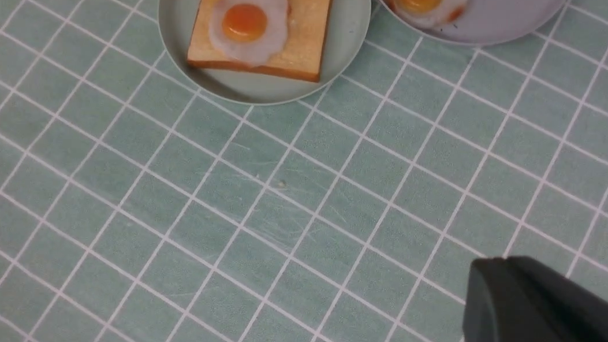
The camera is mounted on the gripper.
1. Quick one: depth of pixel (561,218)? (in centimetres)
42.6 cm
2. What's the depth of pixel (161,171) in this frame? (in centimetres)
44.5 cm
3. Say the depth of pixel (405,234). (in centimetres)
42.6 cm
